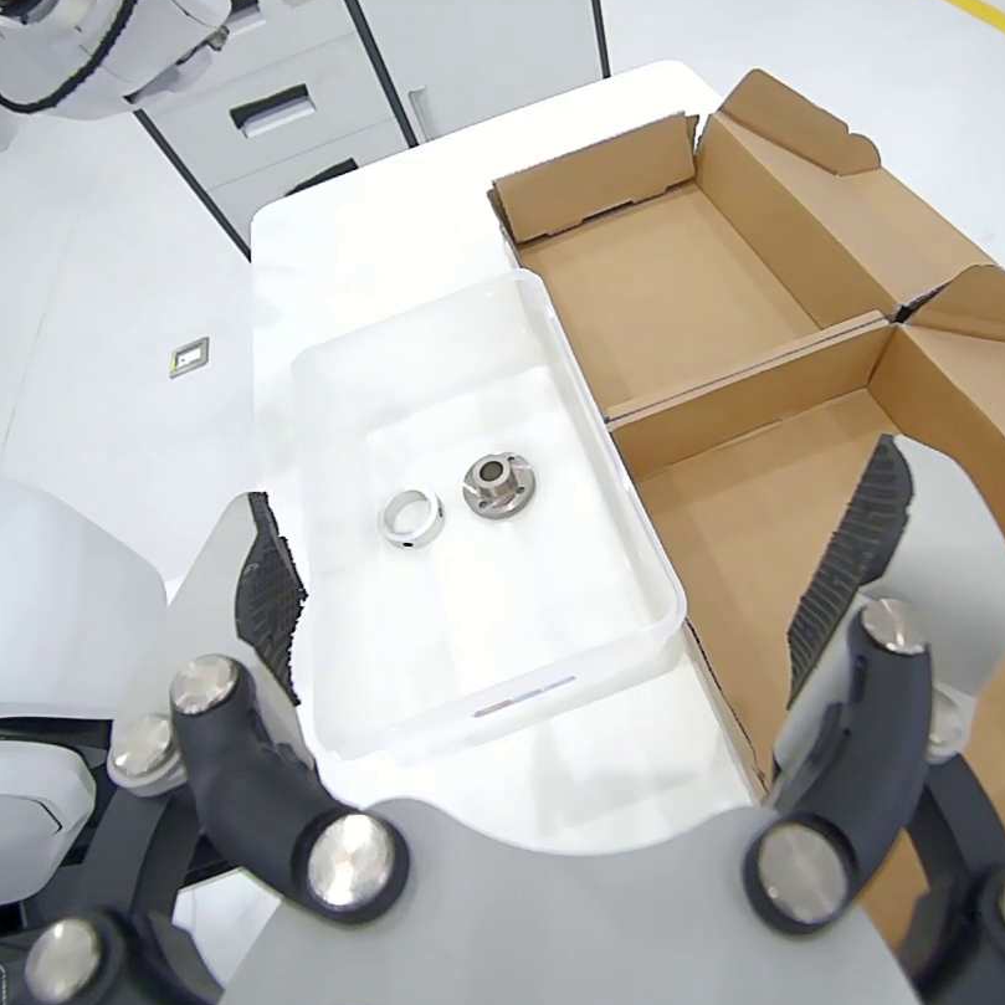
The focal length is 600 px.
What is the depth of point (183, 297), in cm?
181.8
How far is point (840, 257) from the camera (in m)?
0.456
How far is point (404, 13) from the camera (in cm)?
88.3
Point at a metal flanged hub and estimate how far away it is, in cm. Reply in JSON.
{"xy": [500, 483], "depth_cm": 43.9}
